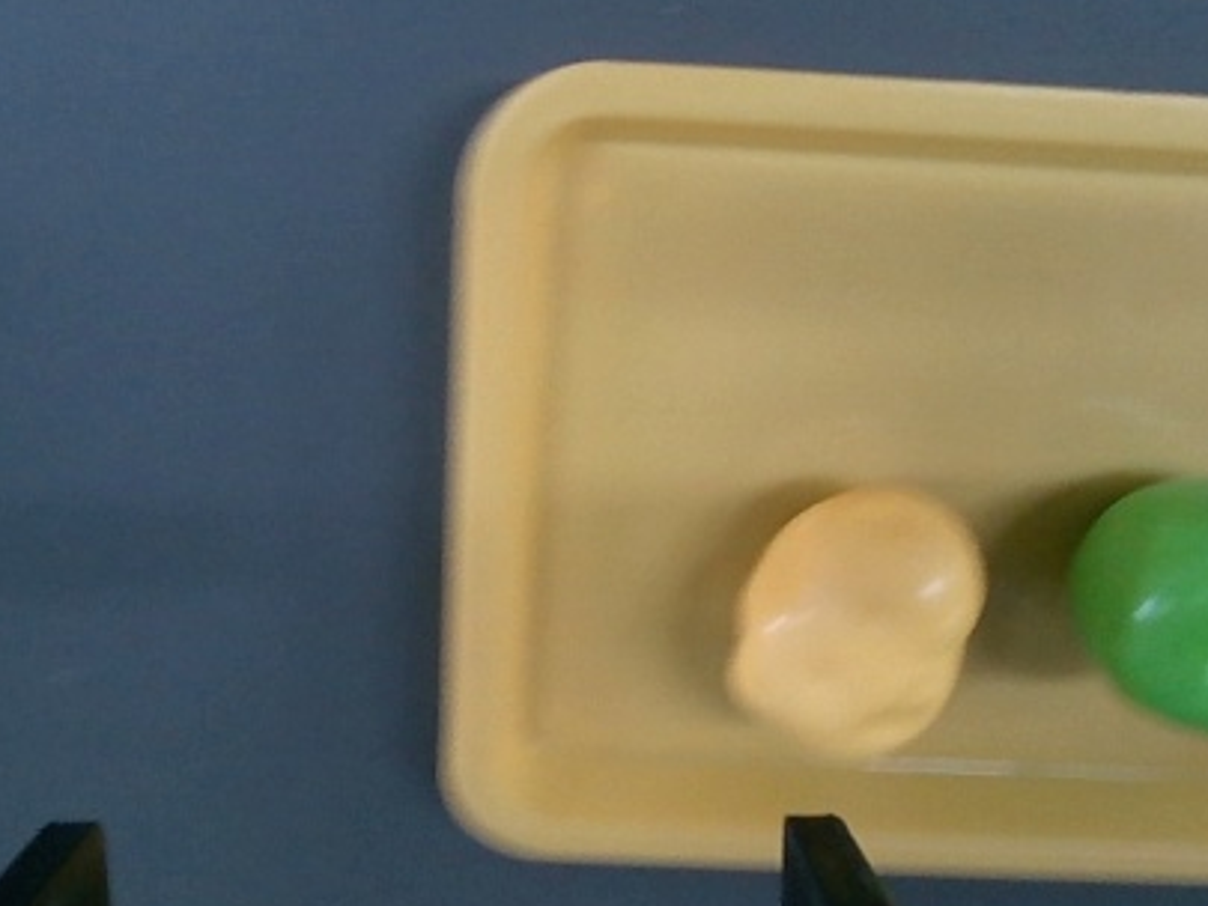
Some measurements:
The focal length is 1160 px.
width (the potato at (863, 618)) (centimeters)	7
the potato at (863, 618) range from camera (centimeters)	35
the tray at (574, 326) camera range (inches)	14
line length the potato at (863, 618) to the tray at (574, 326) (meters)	0.12
